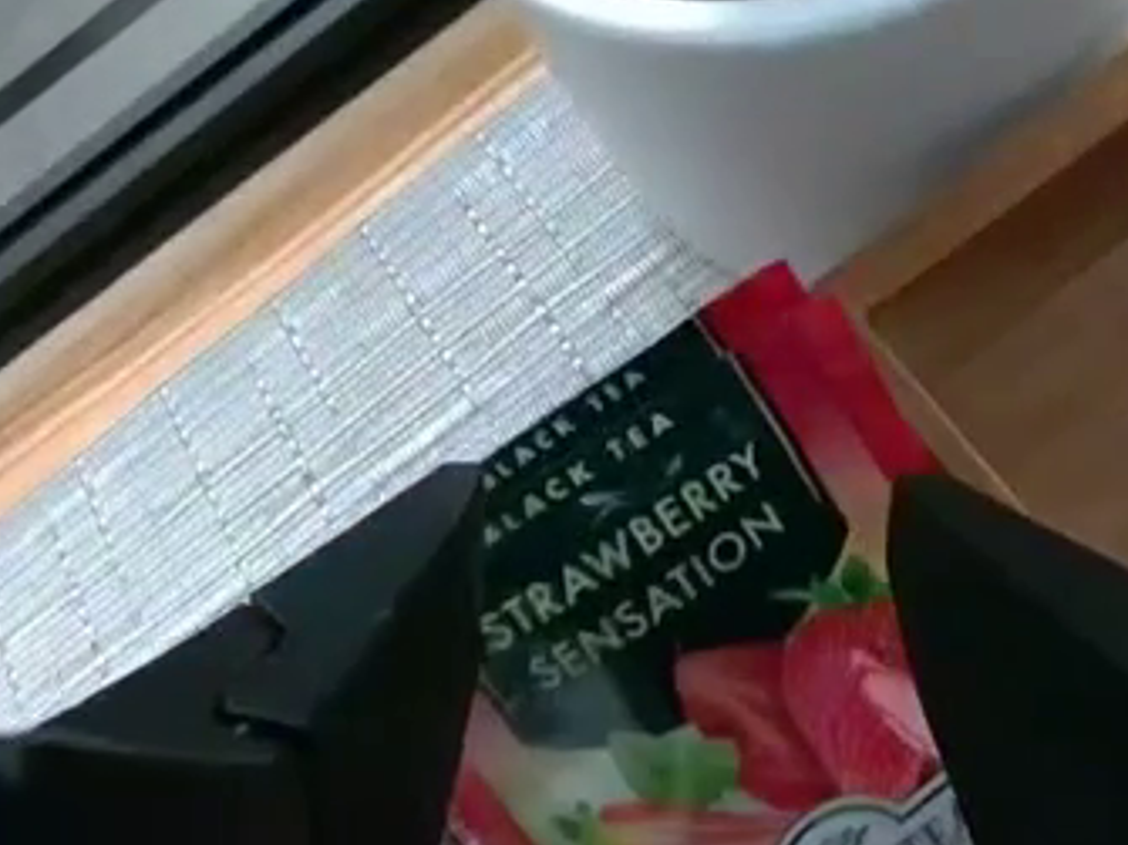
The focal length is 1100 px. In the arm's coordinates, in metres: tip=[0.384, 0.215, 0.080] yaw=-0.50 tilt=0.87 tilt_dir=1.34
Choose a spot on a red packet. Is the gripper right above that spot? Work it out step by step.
Red packet: at (708, 614)
Going straight down, the gripper lands at: (727, 551)
Offset right in the picture ≈ -0.003 m
Offset up in the picture ≈ -0.007 m
Picture right, in the arm's axes = (cos(yaw), sin(yaw)) = (cos(-0.50), sin(-0.50)) = (0.878, -0.479)
Picture up, in the arm's axes = (-sin(yaw), cos(yaw)) = (0.479, 0.878)
Move = offset right × picture right + offset up × picture up = -0.003 × (0.878, -0.479) + (-0.007) × (0.479, 0.878) = (-0.006, -0.005) m
Goal = tip + move = (0.384, 0.215) + (-0.006, -0.005) = (0.378, 0.210) m
Length of the move = √((-0.006)² + (-0.005)²) = 0.008 m
Lined up (within 0.02 m)? 0.008 < 0.02, so yes
